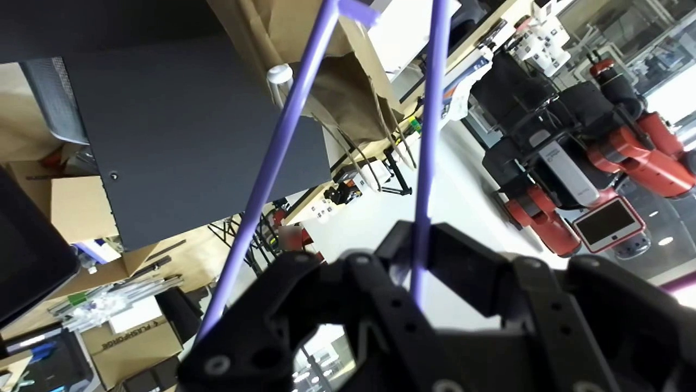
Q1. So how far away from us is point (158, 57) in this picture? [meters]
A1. 0.601

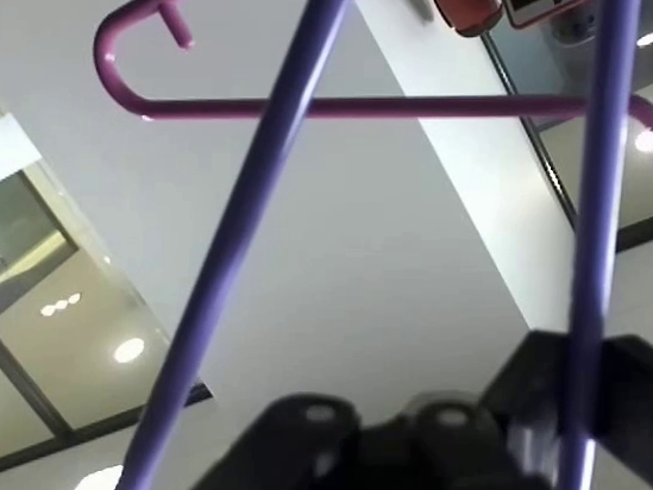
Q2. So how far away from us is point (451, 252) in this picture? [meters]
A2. 2.269

